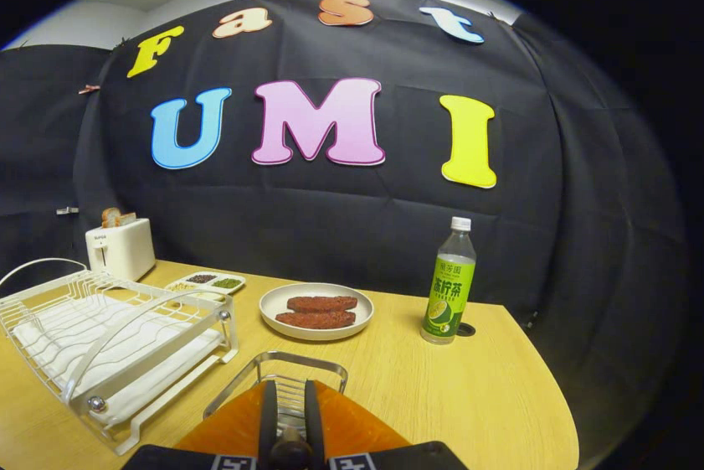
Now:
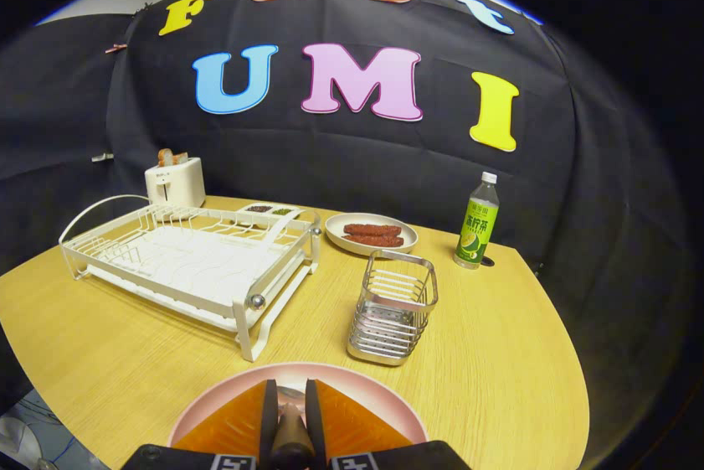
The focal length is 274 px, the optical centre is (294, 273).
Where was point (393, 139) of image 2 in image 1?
[353, 189]
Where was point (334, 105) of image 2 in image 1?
[286, 153]
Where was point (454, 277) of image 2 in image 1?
[418, 360]
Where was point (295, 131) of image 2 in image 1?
[247, 188]
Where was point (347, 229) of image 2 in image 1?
[291, 304]
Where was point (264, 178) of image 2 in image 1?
[214, 243]
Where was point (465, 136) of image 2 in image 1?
[435, 176]
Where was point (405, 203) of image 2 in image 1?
[369, 264]
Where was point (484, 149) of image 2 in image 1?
[458, 189]
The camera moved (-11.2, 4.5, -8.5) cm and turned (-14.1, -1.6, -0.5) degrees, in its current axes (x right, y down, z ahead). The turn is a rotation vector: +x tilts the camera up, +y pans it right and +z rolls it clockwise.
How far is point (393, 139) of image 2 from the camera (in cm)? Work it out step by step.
Match in image 1: (353, 189)
Lens distortion: too large to triangulate
Depth by eye ≈ 62.5 cm
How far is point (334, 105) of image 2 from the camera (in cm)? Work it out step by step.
Match in image 1: (286, 153)
Lens distortion: too large to triangulate
Depth by eye ≈ 61.5 cm
